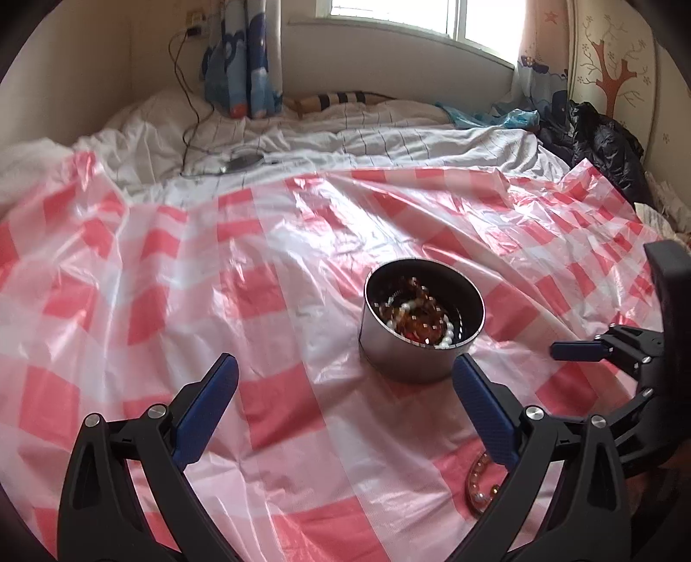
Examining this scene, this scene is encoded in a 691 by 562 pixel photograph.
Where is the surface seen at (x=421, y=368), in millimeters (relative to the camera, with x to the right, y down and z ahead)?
(56, 62, 178)

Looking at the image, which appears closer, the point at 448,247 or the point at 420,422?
the point at 420,422

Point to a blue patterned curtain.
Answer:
(242, 56)

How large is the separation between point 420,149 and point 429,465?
26.99 inches

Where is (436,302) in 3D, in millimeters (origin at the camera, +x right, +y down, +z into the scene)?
(80, 18, 218)

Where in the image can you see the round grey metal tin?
(421, 335)

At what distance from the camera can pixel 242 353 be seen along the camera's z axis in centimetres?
19.7

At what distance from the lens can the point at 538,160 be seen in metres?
0.669

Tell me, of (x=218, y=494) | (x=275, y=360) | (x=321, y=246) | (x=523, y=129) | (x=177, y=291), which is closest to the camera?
(x=218, y=494)

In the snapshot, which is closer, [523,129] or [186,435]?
[186,435]

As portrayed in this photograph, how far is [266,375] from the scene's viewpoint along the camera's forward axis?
18.9cm

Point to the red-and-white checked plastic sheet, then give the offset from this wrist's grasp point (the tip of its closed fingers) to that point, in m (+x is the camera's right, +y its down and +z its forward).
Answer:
(268, 303), offset (-0.067, -0.015, 0.102)

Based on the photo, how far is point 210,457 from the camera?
0.140 metres

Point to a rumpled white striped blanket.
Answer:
[389, 143]

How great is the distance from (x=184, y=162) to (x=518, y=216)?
0.766 metres

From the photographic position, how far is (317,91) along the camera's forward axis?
832 mm

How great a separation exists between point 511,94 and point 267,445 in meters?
1.556

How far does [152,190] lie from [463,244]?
1.929 feet

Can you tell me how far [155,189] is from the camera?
44.3 cm

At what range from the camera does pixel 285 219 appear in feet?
1.106

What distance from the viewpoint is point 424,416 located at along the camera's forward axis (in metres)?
0.170
